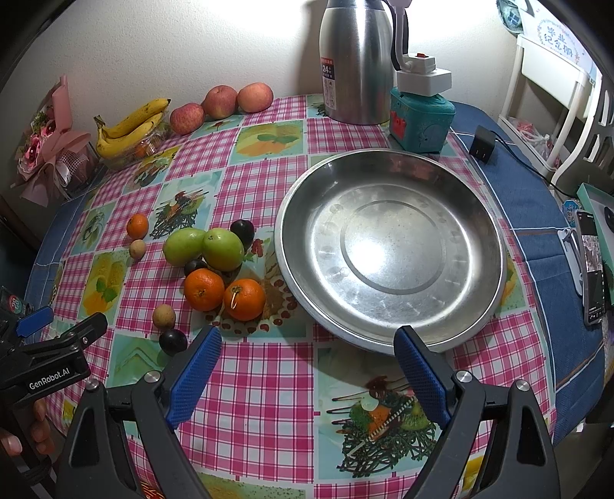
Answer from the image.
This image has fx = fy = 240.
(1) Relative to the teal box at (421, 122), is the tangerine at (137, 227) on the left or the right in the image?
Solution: left
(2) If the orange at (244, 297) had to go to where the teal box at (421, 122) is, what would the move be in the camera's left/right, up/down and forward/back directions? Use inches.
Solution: 8.0 inches to the right, 8.4 inches up and 2.2 inches forward
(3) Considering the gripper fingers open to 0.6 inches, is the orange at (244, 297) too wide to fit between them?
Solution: yes
